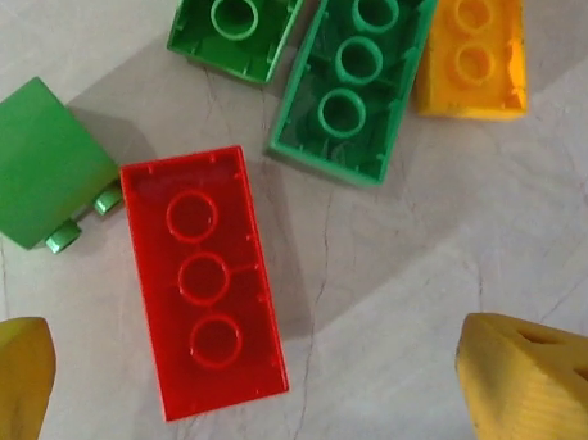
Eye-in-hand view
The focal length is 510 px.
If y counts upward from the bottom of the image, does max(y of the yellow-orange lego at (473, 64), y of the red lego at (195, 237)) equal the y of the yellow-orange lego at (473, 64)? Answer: yes
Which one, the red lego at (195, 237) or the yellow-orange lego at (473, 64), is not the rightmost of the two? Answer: the red lego
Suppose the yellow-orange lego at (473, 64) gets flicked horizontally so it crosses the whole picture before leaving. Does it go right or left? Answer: left
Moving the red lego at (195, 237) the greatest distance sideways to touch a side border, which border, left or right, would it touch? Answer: right
